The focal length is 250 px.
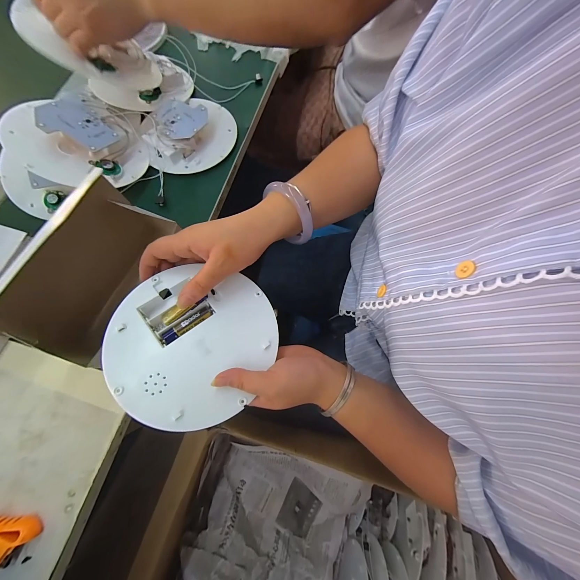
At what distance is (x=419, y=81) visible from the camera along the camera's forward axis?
20.0 cm

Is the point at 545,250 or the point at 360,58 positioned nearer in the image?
the point at 545,250

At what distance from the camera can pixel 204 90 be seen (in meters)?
0.420

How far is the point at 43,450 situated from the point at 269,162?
0.759 meters

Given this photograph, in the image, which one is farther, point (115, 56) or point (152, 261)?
point (115, 56)

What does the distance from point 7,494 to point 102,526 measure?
0.498ft

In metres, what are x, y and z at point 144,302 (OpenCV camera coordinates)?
(-0.139, 0.012, 0.239)

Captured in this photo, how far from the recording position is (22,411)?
0.269 metres

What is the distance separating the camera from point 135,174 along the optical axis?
34.8cm

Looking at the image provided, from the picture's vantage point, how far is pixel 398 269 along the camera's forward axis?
21.2 cm

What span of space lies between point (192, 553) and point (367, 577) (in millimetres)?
297

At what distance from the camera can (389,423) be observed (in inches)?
9.33

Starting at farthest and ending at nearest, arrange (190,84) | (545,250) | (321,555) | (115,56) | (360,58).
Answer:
(360,58)
(321,555)
(190,84)
(115,56)
(545,250)

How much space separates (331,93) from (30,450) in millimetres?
826

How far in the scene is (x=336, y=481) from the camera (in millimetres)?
405

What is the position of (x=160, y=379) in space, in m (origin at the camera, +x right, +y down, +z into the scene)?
(-0.112, 0.078, 0.216)

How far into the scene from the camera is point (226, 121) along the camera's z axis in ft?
1.309

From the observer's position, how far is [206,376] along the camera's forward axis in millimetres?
223

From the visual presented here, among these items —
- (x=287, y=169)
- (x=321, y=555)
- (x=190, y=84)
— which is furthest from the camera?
(x=287, y=169)

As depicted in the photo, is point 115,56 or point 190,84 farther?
point 190,84

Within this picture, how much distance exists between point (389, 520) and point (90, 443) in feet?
1.819

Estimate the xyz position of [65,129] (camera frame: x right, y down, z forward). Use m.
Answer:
(-0.272, -0.193, 0.301)

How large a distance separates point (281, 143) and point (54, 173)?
1.724 feet
